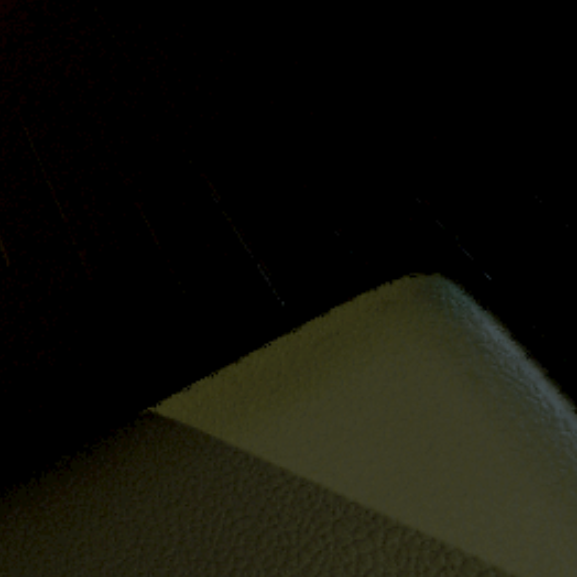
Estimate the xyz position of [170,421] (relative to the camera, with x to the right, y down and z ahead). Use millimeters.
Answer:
(-115, 130, 659)

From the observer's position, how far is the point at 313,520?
0.58 metres

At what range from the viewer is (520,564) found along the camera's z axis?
54 cm

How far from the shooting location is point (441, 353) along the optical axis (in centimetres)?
65

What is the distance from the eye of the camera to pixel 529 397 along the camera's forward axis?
0.62 meters

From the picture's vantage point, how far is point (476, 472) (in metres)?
0.58

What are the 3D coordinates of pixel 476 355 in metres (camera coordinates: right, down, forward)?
(0.16, 0.06, 0.65)

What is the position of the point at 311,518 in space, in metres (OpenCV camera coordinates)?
(0.02, 0.19, 0.58)

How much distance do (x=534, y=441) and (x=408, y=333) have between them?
0.46 feet

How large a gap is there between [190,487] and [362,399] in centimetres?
17

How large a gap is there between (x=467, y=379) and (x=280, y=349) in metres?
0.17

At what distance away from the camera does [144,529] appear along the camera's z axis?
60 cm

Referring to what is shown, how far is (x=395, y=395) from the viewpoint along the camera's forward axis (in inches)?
24.9

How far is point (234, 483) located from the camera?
0.61m

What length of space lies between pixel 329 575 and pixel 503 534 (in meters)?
0.14

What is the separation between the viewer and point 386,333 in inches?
26.4
